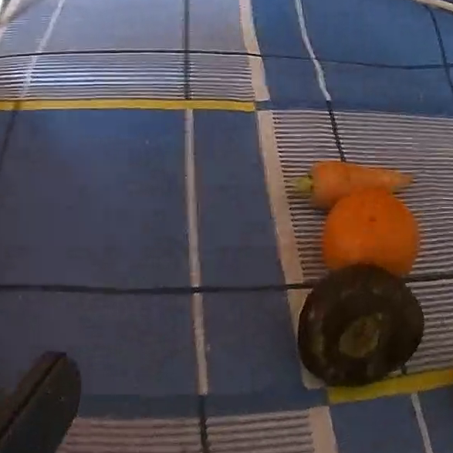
width of the dark round fruit located at (x=360, y=324) = 4.3 centimeters.
nearer of the carrot located at (x=329, y=177) and the dark round fruit located at (x=360, y=324) = The dark round fruit.
estimated 3D distance, the carrot located at (x=329, y=177) to the dark round fruit located at (x=360, y=324) = 7.6 centimeters.
